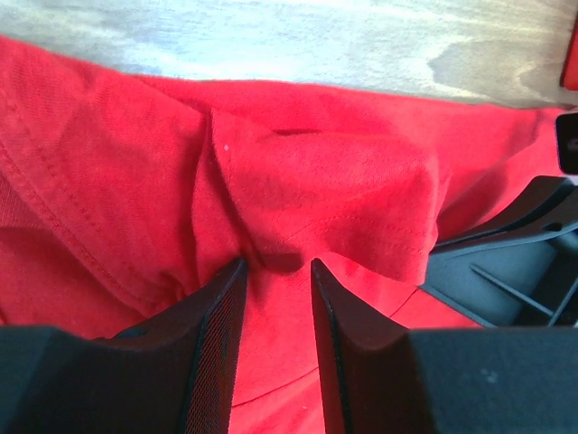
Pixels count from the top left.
is the camera less than 20 cm away from the spot at (203, 228)
Return a boolean.

true

Please verify whether the lens is less than 16 cm from the spot at (79, 129). Return a boolean.

true

Camera-to-spot at (149, 130) range? No need to be exact.

11 cm

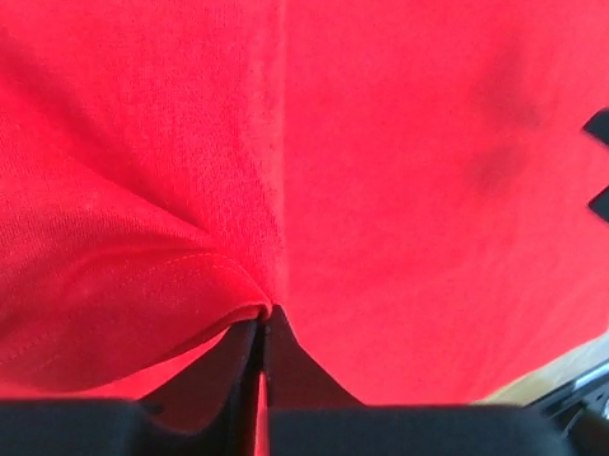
is the camera less than 40 cm away from the spot at (159, 314)
Return a boolean.

true

Please verify whether the lens is less than 22 cm from the spot at (538, 142). Return a boolean.

false

Camera-to-spot at (500, 183) range? No need to be exact.

28 cm

